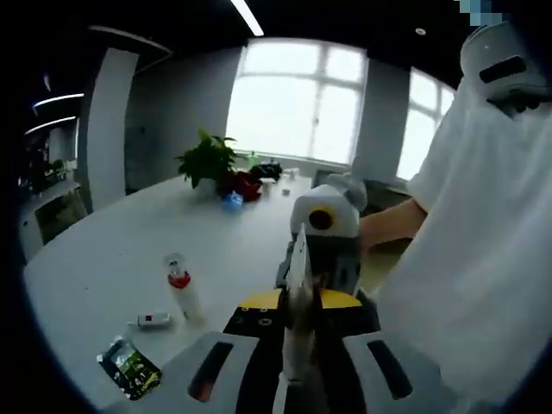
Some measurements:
Would the spot at pixel 344,253 be more than 0.094 m from the camera in this shot? Write 1 for yes and 0 for no.
1
Which has the larger distance to the camera, the red-collared bottle at 183,289 or the spot at pixel 319,143?
The spot at pixel 319,143 is deeper.
Is the spot at pixel 209,179 less than 1.2 m away from where the picture was taken? Write 1 for yes and 0 for no.
1
what is distance of the spot at pixel 312,116 to the camera
Around 2.02 m.
What is the Euclidean distance between the red-collared bottle at 183,289 and the spot at pixel 312,116?
Roughly 2.25 m in a straight line.
Work out how far the spot at pixel 322,142 is from the camera's viewpoint.
2.14 m, roughly.
Compute the norm of the vector from the spot at pixel 384,75 to the spot at pixel 322,142.
Best guess: 1.30 m.
Can you tell how far the spot at pixel 210,71 is from the camera?
The depth is 1.77 m.
